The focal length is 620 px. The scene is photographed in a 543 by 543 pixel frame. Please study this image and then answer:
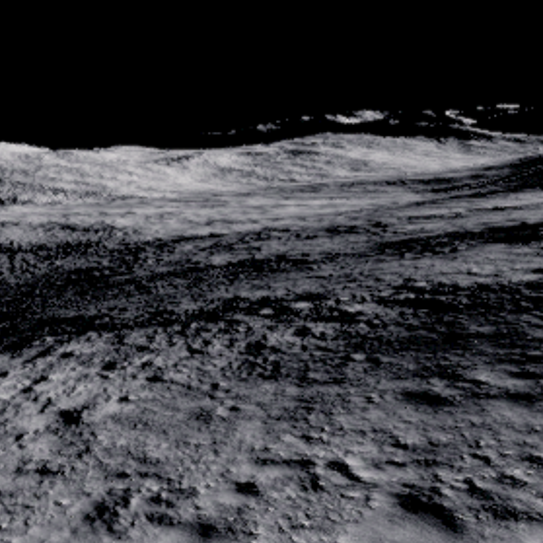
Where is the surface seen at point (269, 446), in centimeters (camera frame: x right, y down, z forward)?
(-4, 282, 960)

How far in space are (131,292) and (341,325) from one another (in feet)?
83.6

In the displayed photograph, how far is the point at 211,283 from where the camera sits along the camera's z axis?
126ft

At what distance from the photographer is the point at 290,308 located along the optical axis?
77.9ft

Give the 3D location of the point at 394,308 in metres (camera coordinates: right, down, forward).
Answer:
(3.76, 1.27, 19.57)

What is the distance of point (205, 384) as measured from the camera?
14499 millimetres

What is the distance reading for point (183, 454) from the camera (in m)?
9.77

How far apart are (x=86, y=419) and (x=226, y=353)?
18.4 ft

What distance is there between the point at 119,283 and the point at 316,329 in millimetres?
32074

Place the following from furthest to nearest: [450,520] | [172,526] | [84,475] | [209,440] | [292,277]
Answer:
[292,277] > [209,440] > [84,475] > [172,526] > [450,520]

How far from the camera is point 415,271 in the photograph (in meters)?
26.4

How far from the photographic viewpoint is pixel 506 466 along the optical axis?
7681mm

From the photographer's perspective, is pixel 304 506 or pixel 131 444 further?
pixel 131 444

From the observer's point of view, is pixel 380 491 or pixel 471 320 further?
pixel 471 320

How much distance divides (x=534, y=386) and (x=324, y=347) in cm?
657

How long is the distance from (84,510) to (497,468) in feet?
18.0

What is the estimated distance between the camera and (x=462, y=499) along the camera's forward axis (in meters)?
6.96

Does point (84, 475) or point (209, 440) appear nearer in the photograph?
point (84, 475)

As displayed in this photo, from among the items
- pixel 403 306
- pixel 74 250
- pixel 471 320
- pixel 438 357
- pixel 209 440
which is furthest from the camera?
pixel 74 250

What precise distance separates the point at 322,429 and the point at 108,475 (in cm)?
356

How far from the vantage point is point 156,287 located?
41.7 meters

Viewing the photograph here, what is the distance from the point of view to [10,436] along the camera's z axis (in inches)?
484

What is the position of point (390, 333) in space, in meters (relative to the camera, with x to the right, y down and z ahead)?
(3.06, 1.71, 16.30)
